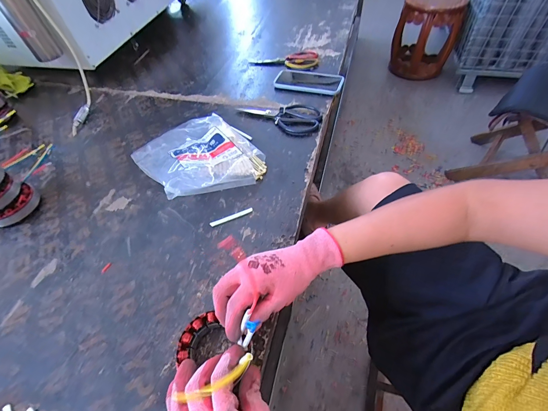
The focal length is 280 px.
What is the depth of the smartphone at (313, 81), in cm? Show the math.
Edge pixels: (275, 78), (342, 86)
Real span across the line of sight ≈ 17.2 cm
Apparent span = sqrt((342 - 275)^2 + (86 - 78)^2) = 67 px
Distance = focal length * real span / apparent span = 280 * 17.2 / 67 = 71.9 cm
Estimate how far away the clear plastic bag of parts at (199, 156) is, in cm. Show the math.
Edge pixels: (138, 167), (255, 145)
Real span across the line of sight ≈ 22.9 cm
Apparent span = sqrt((255 - 138)^2 + (167 - 145)^2) = 119 px
Distance = focal length * real span / apparent span = 280 * 22.9 / 119 = 53.9 cm
